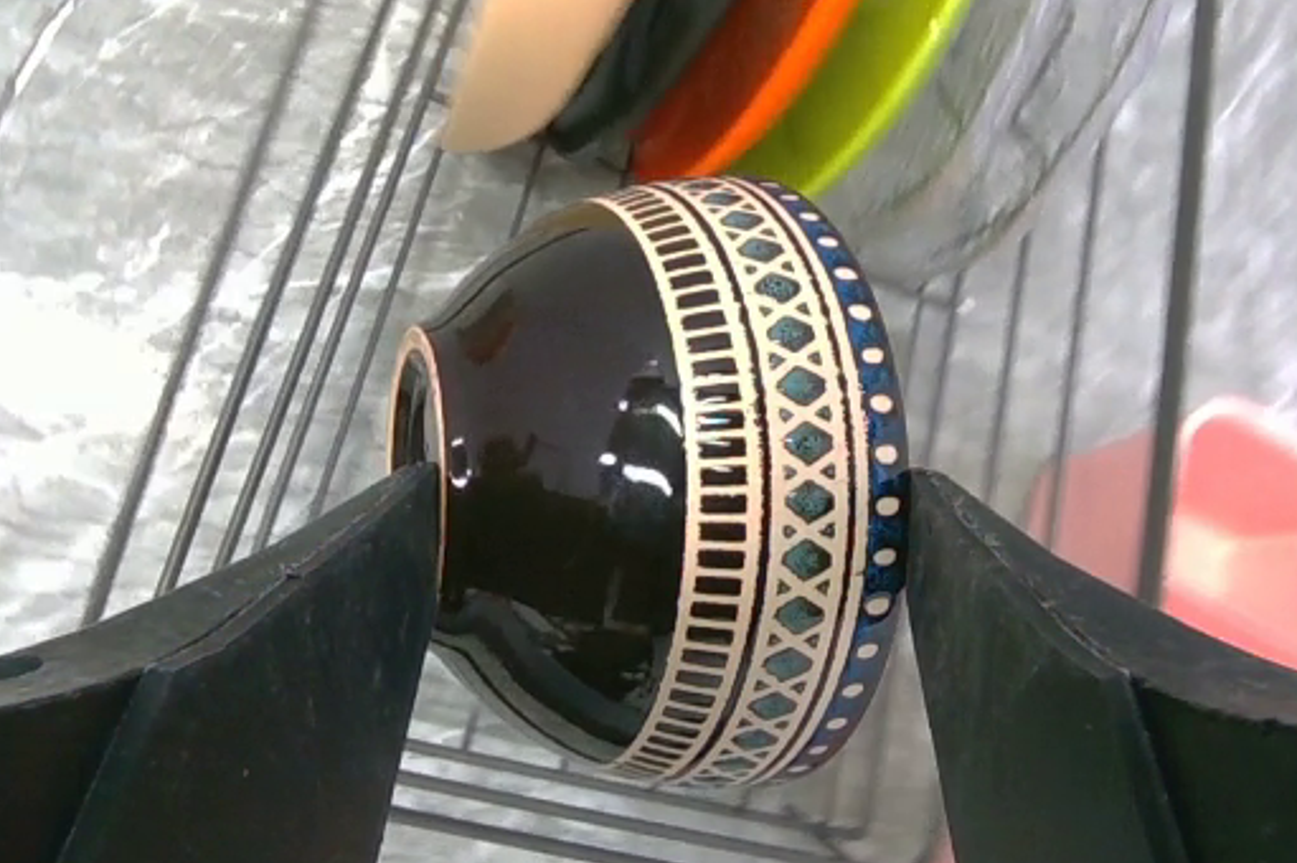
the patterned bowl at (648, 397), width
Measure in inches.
approx. 2.6 in
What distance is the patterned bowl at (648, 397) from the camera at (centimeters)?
approx. 13.8 cm
